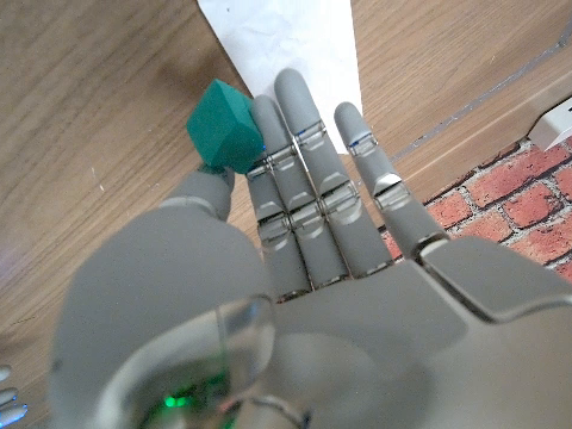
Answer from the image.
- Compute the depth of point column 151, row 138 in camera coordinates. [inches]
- 7.3 in
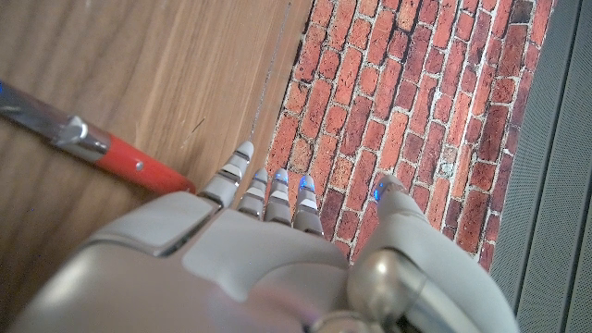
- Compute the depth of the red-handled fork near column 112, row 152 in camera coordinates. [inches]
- 3.6 in
